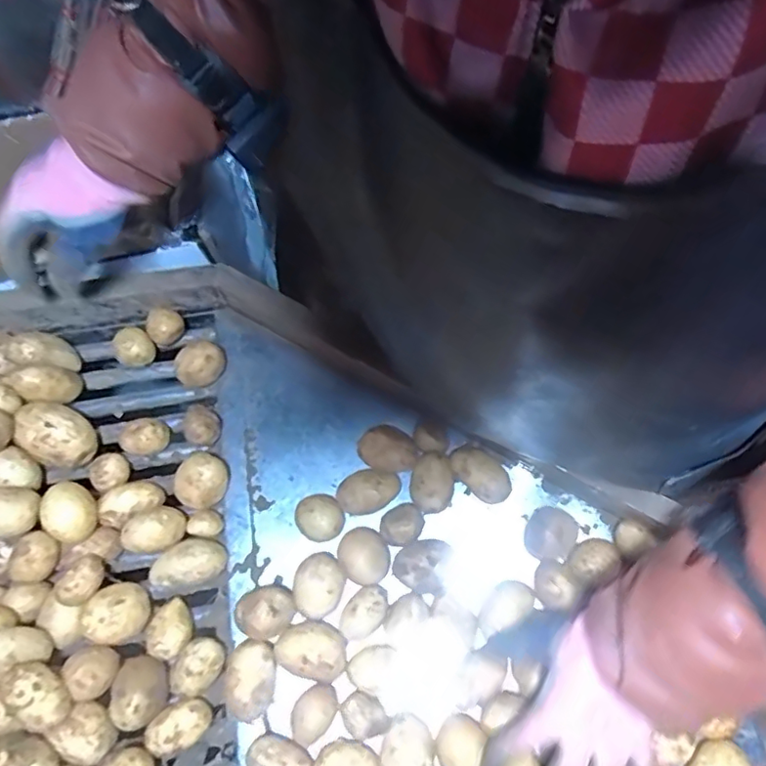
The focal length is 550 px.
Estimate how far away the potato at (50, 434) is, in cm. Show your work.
Edge pixels: (13, 437), (98, 437)
Physical size: about 7.9 cm
Size in pixels = 98 - 13 = 85 px
Distance = focal length * physical size / size in pixels = 550 * 7.9 / 85 = 51.1 cm
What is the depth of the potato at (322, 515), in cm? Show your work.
Edge pixels: (294, 518), (345, 518)
Physical size: about 4.7 cm
Size in pixels = 345 - 294 = 51 px
Distance = focal length * physical size / size in pixels = 550 * 4.7 / 51 = 50.7 cm
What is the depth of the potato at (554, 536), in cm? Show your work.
Edge pixels: (523, 533), (578, 533)
Physical size: about 5.1 cm
Size in pixels = 578 - 523 = 55 px
Distance = focal length * physical size / size in pixels = 550 * 5.1 / 55 = 51.0 cm
